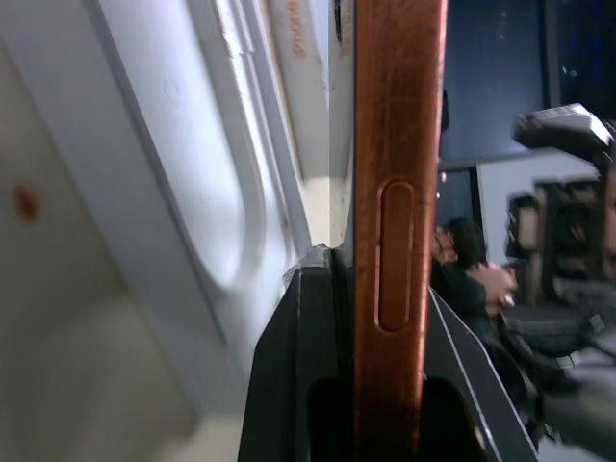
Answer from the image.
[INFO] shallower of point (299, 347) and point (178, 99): point (299, 347)
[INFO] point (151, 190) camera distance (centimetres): 9.5
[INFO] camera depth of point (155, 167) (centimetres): 9.4
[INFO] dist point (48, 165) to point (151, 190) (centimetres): 2.2
